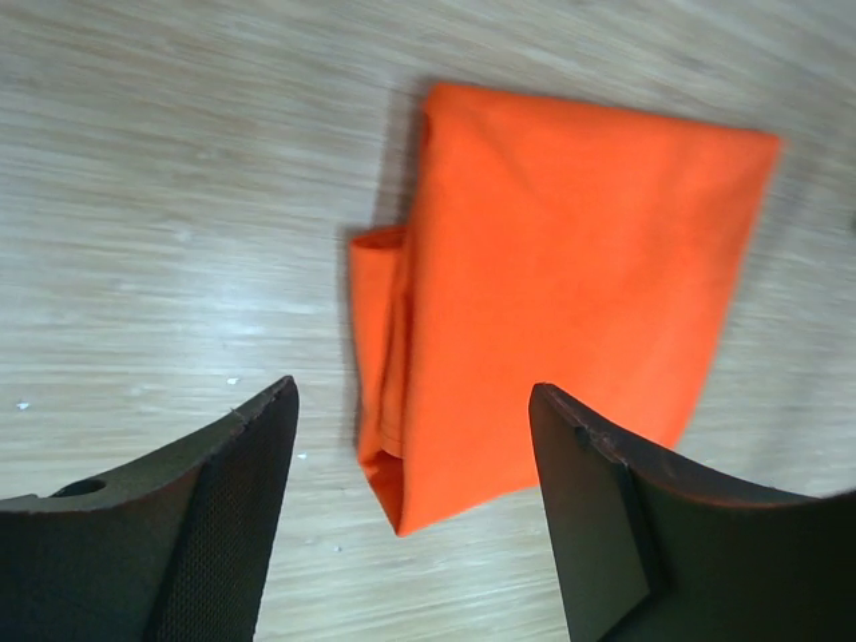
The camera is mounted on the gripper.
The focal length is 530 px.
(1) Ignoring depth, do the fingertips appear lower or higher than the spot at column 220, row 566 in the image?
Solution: Higher.
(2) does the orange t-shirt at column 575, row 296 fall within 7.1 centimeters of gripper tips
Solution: No.
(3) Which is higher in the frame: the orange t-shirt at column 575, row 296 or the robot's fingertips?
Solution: The orange t-shirt at column 575, row 296.
